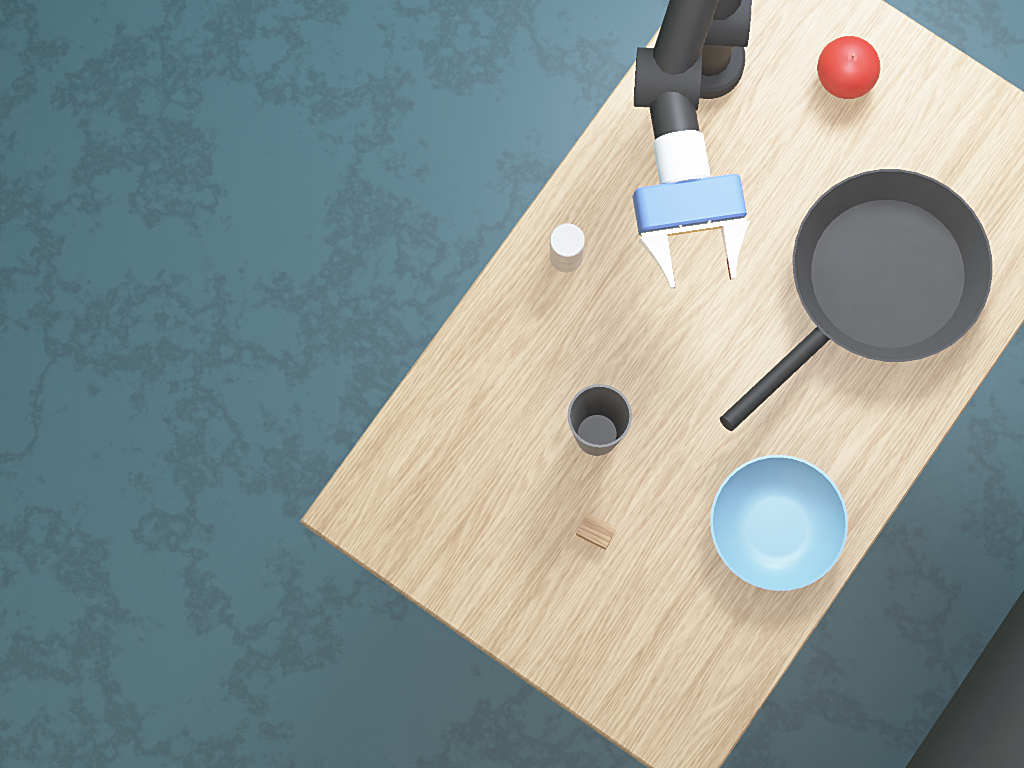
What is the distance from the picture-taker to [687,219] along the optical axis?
2.967 metres

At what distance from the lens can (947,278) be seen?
314.3 centimetres

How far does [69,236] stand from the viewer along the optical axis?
3861 millimetres

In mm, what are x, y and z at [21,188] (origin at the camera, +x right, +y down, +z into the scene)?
(-734, -293, 3878)

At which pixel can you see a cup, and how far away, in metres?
(599,418), 3.108 metres

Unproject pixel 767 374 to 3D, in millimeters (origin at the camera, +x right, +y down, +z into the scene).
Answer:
(302, -11, 3065)

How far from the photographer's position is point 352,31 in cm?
392.8

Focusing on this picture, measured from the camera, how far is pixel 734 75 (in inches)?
124.66

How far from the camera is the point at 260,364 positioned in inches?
150.33

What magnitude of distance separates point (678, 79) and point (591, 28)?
3.176 feet

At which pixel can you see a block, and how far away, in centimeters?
[596,531], 306.6 centimeters

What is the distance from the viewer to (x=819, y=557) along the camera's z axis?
3.060 metres

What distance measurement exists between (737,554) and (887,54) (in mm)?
657

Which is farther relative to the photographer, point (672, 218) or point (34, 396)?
point (34, 396)

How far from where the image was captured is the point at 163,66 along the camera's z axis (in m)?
3.917

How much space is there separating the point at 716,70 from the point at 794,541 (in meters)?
0.579

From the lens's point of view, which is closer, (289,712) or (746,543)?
(746,543)

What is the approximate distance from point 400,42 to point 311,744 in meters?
1.063
